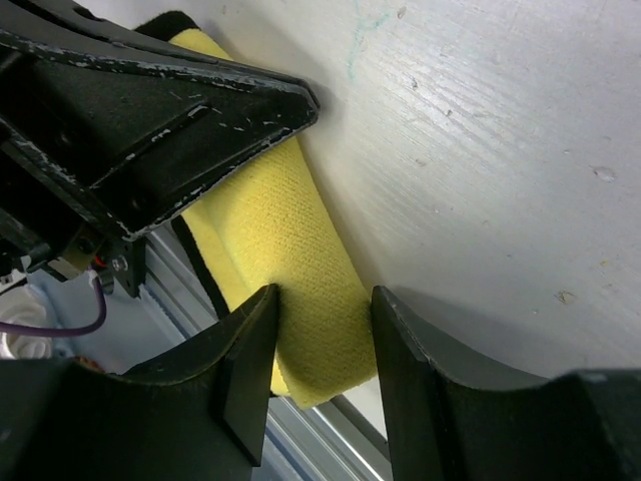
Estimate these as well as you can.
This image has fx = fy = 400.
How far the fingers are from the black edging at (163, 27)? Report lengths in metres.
0.122 m.
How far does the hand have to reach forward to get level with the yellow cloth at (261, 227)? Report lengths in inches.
0.7 in.
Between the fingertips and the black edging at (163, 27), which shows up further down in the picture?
The fingertips.
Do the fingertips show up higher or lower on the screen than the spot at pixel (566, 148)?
Lower.
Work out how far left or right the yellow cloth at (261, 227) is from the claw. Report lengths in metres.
Left: 0.024 m.
